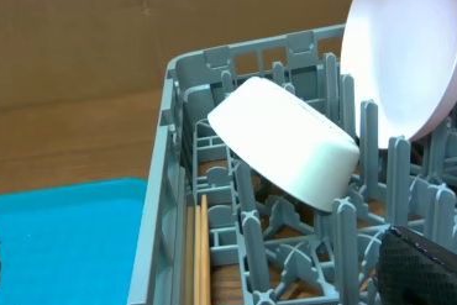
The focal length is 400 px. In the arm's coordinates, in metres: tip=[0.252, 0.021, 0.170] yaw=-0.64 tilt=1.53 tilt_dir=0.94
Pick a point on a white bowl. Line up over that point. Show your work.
White bowl: at (416, 10)
Where the gripper would land: below the image
Error right in the image: about 0.189 m
Error up in the image: about 0.273 m
Image right, in the arm's axes = (cos(yaw), sin(yaw)) = (cos(-0.64), sin(-0.64)) = (0.802, -0.597)
Image up, in the arm's axes = (-sin(yaw), cos(yaw)) = (0.597, 0.802)
Move = error right * image right + error up * image up = 0.189 * (0.802, -0.597) + 0.273 * (0.597, 0.802) = (0.315, 0.106) m
Target = tip + move = (0.252, 0.021) + (0.315, 0.106) = (0.567, 0.127) m
Distance to move = sqrt(0.315^2 + 0.106^2) = 0.332 m
Lined up before moving (within 0.02 m)? 0.332 >= 0.02, so no
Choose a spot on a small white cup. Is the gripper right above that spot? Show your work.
Small white cup: at (293, 145)
Where the gripper would land: below the image
Error right in the image: about 0.053 m
Error up in the image: about 0.149 m
Image right, in the arm's axes = (cos(yaw), sin(yaw)) = (cos(-0.64), sin(-0.64)) = (0.802, -0.597)
Image up, in the arm's axes = (-sin(yaw), cos(yaw)) = (0.597, 0.802)
Move = error right * image right + error up * image up = 0.053 * (0.802, -0.597) + 0.149 * (0.597, 0.802) = (0.131, 0.088) m
Target = tip + move = (0.252, 0.021) + (0.131, 0.088) = (0.383, 0.109) m
Distance to move = sqrt(0.131^2 + 0.088^2) = 0.158 m
Lined up (within 0.02 m)? 0.158 >= 0.02, so no
